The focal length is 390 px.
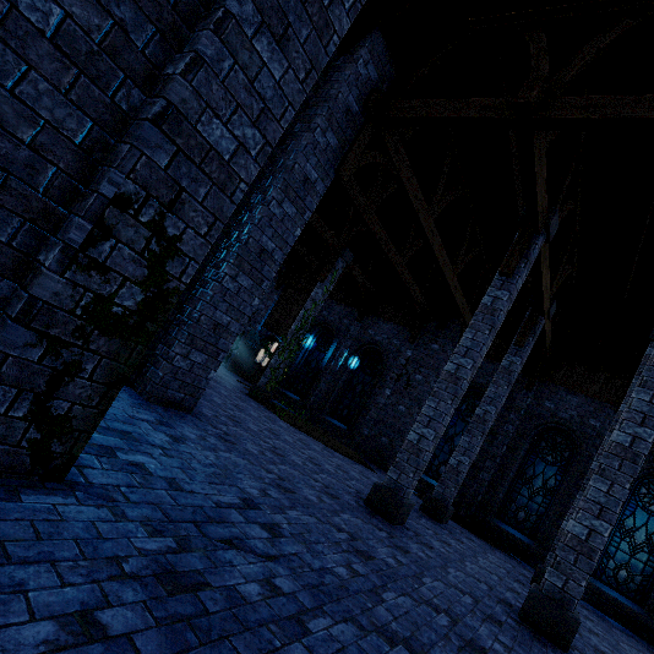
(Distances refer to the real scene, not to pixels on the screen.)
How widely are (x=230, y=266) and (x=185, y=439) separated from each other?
2.88m

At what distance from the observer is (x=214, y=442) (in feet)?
20.0

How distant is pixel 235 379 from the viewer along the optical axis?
1896 centimetres

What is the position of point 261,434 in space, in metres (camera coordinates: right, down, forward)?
(-1.50, 2.49, 8.88)

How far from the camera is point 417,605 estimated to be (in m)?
4.12

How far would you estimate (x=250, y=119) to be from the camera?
3078 mm

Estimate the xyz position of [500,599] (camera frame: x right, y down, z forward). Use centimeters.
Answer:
(290, 457, 619)

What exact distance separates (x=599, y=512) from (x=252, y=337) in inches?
711

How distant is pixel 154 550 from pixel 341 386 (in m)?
15.7

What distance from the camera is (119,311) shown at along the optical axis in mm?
2783

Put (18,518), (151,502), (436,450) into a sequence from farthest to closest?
(436,450) > (151,502) > (18,518)

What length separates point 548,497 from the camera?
12762mm

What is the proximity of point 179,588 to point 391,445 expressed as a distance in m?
14.2

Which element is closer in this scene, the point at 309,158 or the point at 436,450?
the point at 309,158

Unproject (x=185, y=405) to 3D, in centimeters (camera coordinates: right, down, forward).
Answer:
(-248, 142, 687)

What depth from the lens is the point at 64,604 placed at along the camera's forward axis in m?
1.86

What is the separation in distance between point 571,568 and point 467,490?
839cm

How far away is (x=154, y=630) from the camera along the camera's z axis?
6.50ft

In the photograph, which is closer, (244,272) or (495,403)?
(244,272)

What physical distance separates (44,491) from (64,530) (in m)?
0.43

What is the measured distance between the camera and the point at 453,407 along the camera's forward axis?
7827 mm

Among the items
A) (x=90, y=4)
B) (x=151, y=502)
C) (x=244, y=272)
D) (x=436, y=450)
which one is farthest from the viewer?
(x=436, y=450)

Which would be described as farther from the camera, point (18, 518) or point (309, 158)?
point (309, 158)
